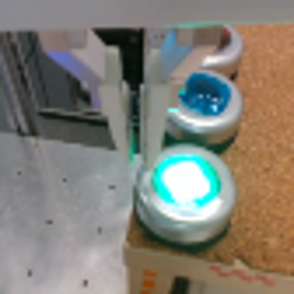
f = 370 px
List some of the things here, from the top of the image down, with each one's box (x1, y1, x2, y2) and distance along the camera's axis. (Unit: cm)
1. round silver push light: [203, 24, 245, 77], 32.2 cm
2. round silver push light: [168, 70, 242, 144], 28.0 cm
3. round silver push light: [133, 144, 234, 245], 23.4 cm

